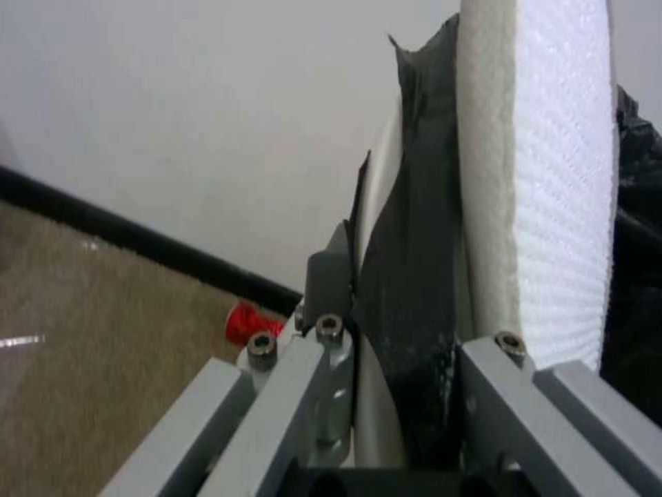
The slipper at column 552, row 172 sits 10.7 centimeters from the camera.
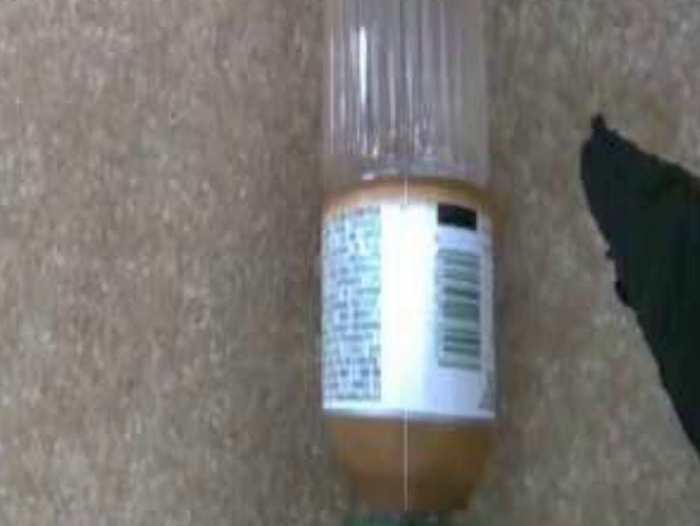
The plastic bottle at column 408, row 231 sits 23.0 centimeters from the camera.
